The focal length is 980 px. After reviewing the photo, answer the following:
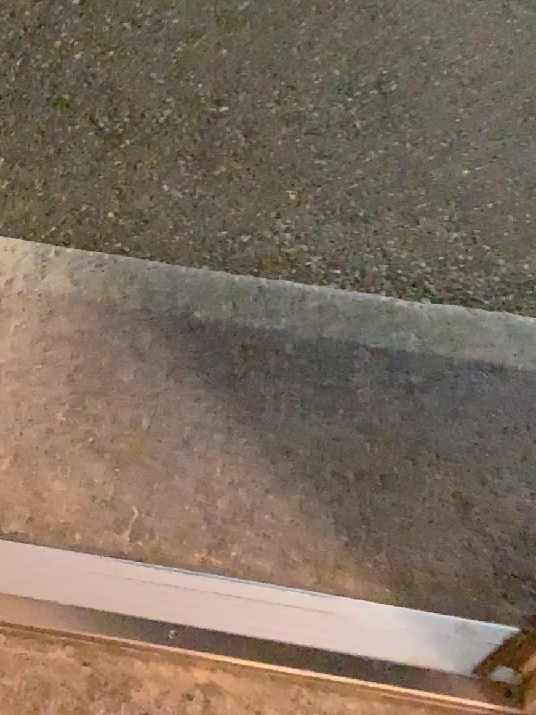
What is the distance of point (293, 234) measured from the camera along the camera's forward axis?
5.59 ft

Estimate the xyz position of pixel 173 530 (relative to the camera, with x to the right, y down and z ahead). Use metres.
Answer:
(-0.12, 0.22, 1.29)

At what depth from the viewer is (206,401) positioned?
1392 mm

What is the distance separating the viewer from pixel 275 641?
1.20 meters

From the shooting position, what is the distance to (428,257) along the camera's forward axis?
1.69 metres

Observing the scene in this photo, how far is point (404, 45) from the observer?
1964 mm

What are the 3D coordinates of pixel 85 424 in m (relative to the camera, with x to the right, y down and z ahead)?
(-0.25, 0.09, 1.37)

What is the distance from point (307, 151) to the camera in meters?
1.81

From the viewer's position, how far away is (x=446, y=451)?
4.42 ft

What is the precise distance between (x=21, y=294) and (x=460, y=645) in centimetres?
80

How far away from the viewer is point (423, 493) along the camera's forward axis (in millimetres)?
1317

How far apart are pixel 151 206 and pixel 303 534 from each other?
71 centimetres

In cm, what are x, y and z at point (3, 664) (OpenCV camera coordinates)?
(-31, 36, 122)

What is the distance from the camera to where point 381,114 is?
186 centimetres

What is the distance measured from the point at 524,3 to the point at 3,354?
1.35 meters
